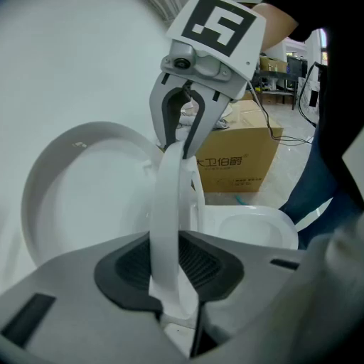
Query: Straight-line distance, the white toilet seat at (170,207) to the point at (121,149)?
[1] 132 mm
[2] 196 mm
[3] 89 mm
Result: 2
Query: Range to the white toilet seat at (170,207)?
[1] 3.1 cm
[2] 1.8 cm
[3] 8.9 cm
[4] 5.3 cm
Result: 3
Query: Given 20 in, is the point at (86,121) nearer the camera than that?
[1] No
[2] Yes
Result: 2
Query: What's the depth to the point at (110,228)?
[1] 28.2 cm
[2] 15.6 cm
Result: 2
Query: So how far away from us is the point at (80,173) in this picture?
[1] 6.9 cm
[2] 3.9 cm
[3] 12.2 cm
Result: 3
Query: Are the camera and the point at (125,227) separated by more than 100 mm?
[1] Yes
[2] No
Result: 1
